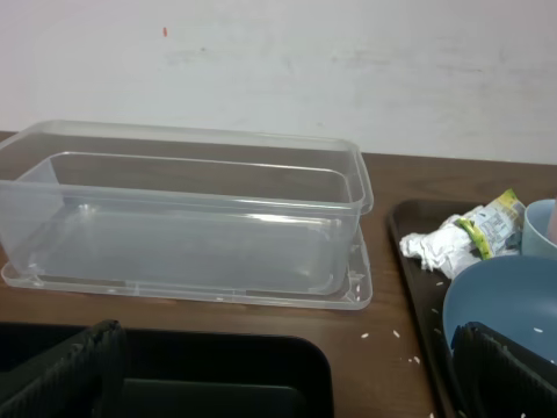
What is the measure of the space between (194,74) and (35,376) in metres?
0.555

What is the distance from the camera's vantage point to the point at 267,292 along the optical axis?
330 millimetres

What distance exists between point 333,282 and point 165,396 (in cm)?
15.7

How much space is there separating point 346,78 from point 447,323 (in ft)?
1.332

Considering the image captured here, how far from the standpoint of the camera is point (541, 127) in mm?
569

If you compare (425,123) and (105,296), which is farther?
(425,123)

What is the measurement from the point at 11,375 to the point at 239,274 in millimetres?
260

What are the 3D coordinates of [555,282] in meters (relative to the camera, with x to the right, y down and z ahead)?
(0.232, 0.062, 0.305)

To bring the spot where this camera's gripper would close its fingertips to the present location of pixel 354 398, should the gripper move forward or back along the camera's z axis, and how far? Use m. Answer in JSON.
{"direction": "forward", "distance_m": 0.157}

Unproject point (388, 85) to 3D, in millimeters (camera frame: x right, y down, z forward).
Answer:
(164, -184, 556)

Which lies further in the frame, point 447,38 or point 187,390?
point 447,38

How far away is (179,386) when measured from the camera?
0.833ft

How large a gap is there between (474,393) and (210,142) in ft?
1.107

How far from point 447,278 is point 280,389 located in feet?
0.648

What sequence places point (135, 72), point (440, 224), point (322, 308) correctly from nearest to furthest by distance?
point (322, 308), point (440, 224), point (135, 72)

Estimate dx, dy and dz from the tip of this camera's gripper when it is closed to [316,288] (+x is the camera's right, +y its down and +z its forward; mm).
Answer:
(31, 36, 234)

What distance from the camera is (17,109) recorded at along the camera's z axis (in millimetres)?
613

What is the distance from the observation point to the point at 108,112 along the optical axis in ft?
1.985

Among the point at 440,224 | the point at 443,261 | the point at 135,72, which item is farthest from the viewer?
the point at 135,72

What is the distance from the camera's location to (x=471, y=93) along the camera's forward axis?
0.552m

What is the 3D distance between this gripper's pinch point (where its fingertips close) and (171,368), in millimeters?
190

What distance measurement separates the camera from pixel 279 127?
0.599 meters

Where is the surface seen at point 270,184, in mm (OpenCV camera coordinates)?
(-8, -26, 398)

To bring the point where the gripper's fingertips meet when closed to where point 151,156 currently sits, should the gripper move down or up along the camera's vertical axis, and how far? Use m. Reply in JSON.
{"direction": "up", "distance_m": 0.089}

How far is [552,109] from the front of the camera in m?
0.555

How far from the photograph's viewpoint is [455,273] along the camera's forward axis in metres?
0.354

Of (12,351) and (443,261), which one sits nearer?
(12,351)
